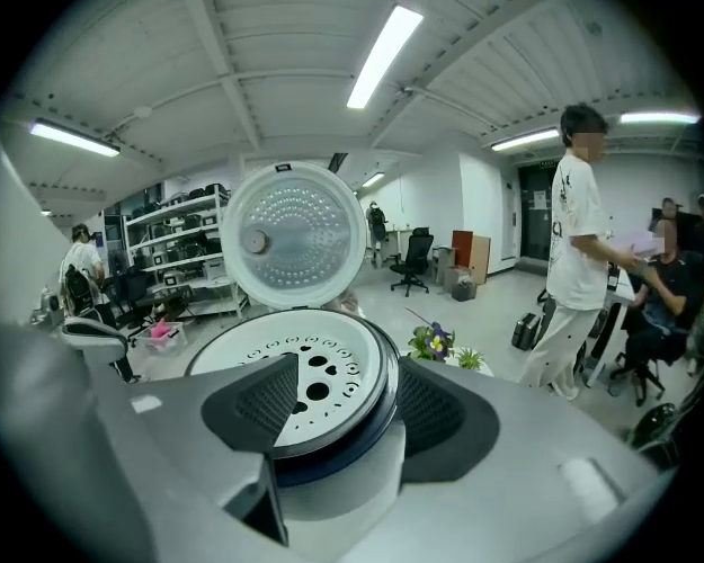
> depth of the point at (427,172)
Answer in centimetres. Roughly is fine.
300 cm
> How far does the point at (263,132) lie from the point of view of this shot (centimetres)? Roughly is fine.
196 cm
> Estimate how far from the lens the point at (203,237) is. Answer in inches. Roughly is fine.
76 in
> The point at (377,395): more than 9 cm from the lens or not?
yep
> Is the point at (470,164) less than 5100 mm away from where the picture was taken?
yep
